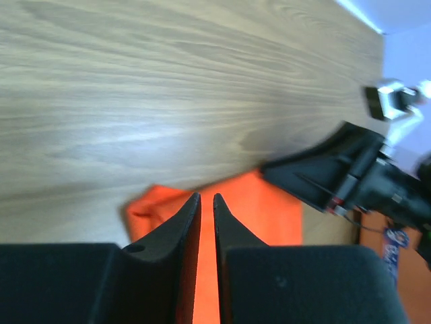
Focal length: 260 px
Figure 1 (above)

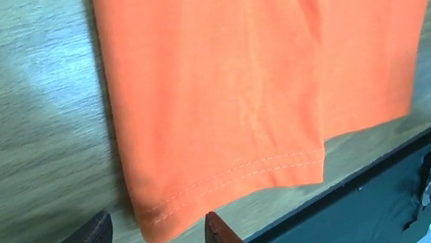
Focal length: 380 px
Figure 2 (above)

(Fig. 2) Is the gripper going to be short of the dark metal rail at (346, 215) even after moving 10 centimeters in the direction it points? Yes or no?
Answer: No.
